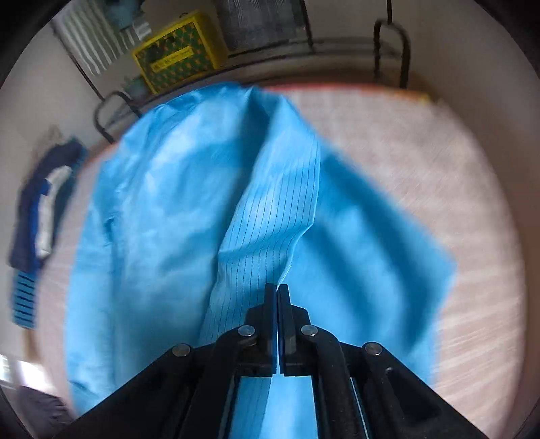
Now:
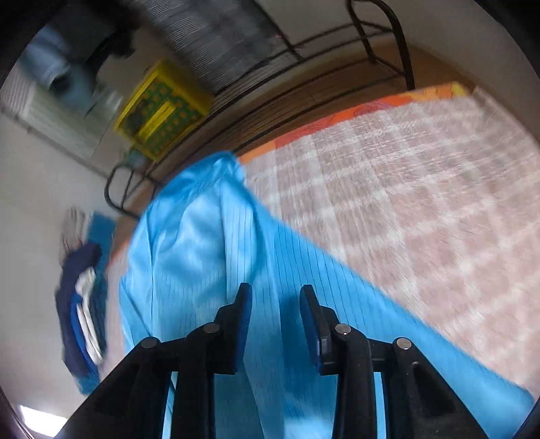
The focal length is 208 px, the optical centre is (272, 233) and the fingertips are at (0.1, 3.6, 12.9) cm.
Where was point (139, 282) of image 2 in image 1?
[126, 164]
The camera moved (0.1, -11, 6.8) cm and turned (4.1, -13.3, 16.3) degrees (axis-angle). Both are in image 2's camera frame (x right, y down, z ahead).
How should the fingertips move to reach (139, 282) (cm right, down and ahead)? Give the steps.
In image 1: (126, 164)
Lens distortion: too large to triangulate
Depth ~ 24.9 cm
Right of the camera ~ -19.1 cm
Down from the camera ~ 7.1 cm
Offset = (right, down, depth) - fingertips = (-19.1, 7.1, 24.9) - (0.1, 3.6, 12.9) = (-19.2, 3.5, 12.0) cm
If I closed now, would that point be between the fingertips? no
